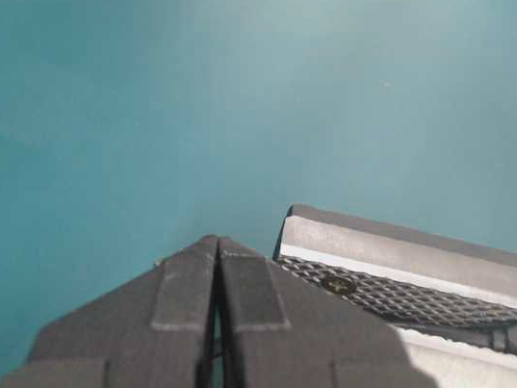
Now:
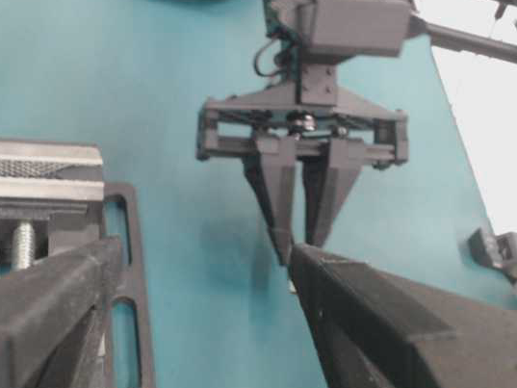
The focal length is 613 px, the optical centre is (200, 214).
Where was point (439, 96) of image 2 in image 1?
out of view
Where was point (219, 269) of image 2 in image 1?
out of view
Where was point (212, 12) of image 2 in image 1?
out of view
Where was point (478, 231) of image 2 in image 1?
out of view
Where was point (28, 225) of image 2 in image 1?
out of view
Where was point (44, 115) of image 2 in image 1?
[416, 167]
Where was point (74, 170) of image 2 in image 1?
out of view
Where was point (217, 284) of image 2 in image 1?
out of view
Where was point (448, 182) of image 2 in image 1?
out of view
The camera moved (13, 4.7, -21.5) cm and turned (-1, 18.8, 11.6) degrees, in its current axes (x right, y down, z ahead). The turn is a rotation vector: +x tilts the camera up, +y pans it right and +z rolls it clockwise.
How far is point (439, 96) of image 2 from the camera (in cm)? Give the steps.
Match in image 1: out of view, so can't triangulate
Depth: about 68.2 cm
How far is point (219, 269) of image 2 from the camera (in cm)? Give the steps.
Match in image 1: out of view, so can't triangulate
Depth: about 46.4 cm
